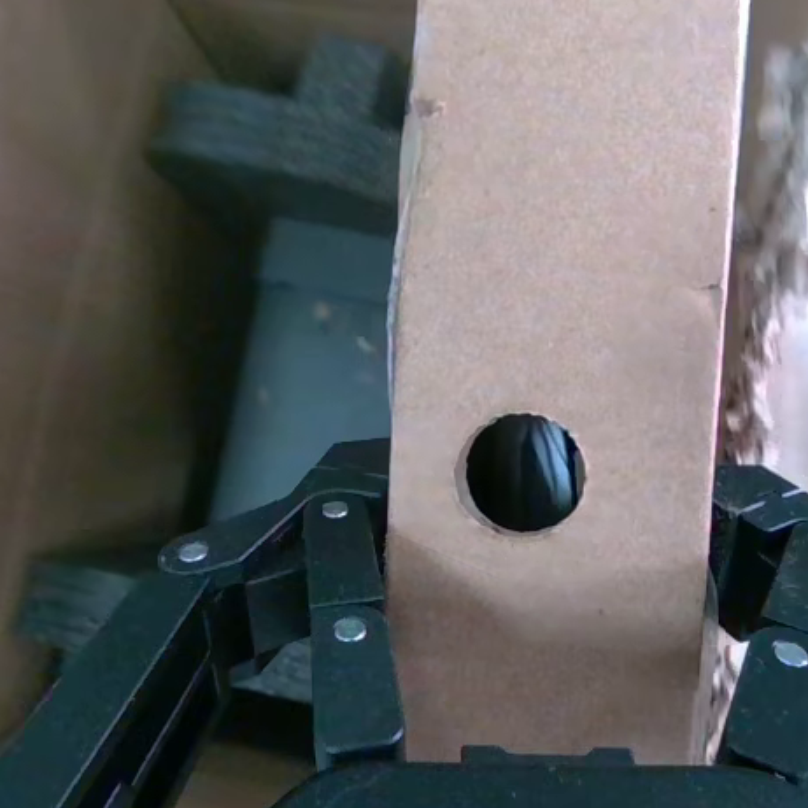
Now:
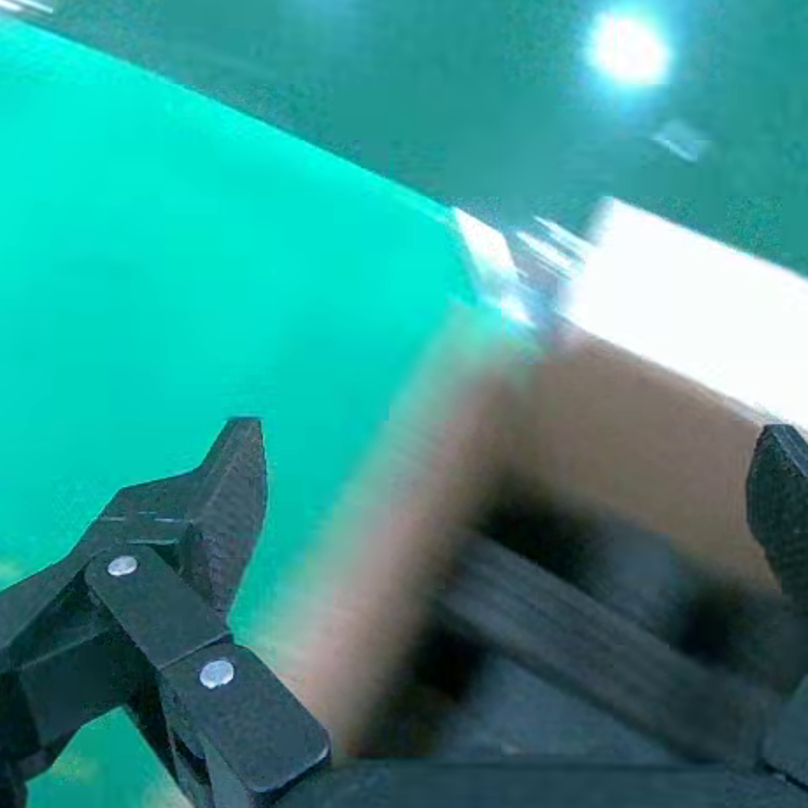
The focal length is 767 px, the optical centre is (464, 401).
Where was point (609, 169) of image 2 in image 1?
out of view
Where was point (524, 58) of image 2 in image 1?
out of view
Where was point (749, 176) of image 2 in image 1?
out of view
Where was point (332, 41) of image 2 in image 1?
out of view
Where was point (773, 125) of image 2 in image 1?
out of view
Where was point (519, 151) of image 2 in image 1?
out of view
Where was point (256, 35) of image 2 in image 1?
out of view
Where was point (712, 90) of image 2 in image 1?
out of view
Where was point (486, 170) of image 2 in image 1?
out of view
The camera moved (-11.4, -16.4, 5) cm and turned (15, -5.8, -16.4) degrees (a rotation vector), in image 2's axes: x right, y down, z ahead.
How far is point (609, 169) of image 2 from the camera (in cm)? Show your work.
In image 1: out of view, so can't triangulate
Depth ≈ 49.5 cm
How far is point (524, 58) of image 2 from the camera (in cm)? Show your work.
In image 1: out of view, so can't triangulate
Depth ≈ 53.3 cm
